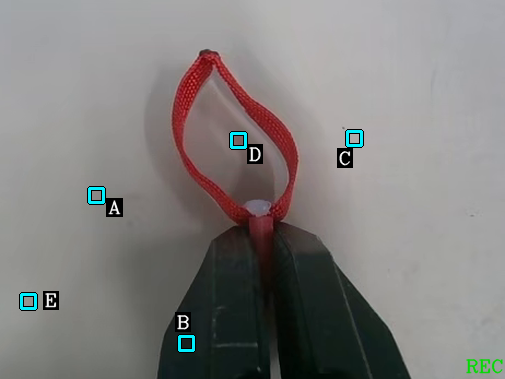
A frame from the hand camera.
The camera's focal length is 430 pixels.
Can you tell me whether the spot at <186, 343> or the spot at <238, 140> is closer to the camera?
The spot at <186, 343>

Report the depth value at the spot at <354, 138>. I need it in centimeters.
11.2 cm

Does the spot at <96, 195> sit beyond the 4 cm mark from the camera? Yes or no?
Yes

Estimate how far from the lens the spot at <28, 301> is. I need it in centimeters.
9.5 cm

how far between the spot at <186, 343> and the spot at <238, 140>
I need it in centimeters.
6.1 cm

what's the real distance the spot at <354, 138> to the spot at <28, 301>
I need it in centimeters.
8.8 cm

